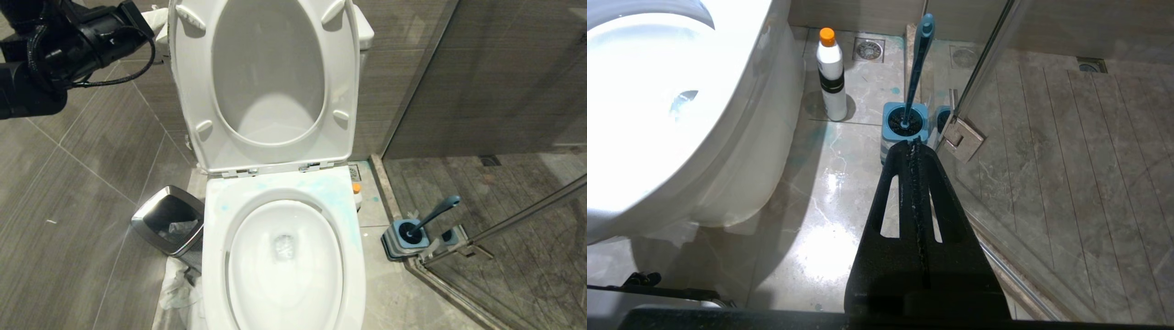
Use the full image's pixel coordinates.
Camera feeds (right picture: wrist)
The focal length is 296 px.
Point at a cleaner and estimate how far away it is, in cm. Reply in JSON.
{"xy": [831, 72], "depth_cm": 67.3}
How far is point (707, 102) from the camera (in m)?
0.37
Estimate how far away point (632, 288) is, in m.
0.46
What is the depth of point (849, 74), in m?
0.92
